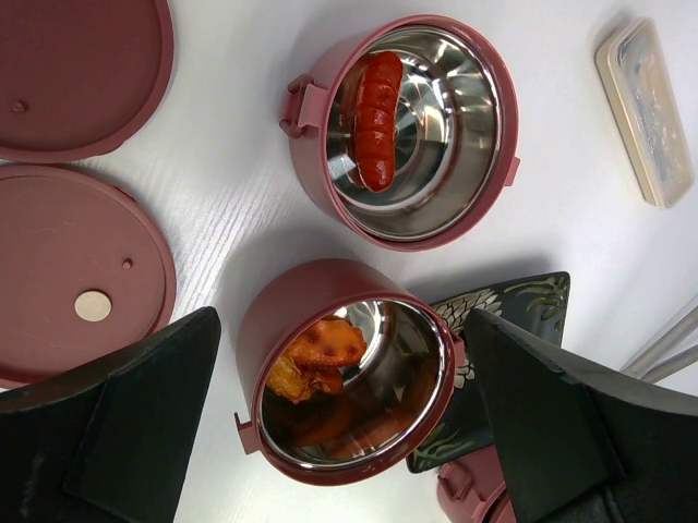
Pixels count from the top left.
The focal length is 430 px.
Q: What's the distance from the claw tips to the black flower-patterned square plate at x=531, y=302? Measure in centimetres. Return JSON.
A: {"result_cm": 32.5}
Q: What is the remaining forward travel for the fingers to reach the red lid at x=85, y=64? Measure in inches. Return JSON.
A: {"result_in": 6.1}
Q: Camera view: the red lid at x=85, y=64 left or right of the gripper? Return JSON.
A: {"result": "left"}
